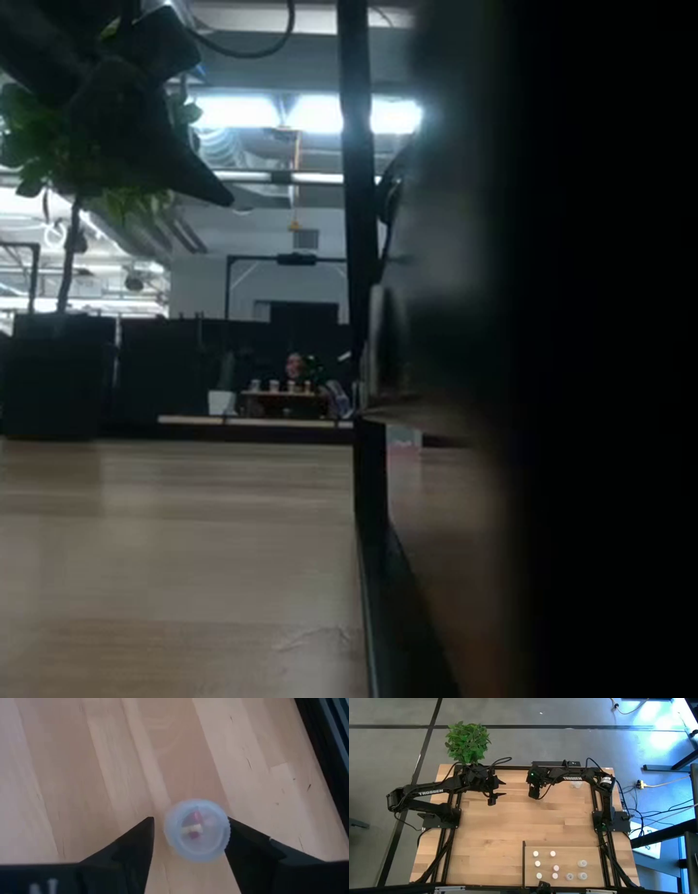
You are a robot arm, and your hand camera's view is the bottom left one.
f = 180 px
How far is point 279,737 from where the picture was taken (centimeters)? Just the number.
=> 16.7
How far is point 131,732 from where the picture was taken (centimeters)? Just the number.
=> 15.2
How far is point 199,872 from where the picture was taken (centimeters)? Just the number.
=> 14.6
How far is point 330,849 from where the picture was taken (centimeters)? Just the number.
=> 16.0
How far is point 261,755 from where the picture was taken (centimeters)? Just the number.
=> 16.3
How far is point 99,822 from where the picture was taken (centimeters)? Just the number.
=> 14.2
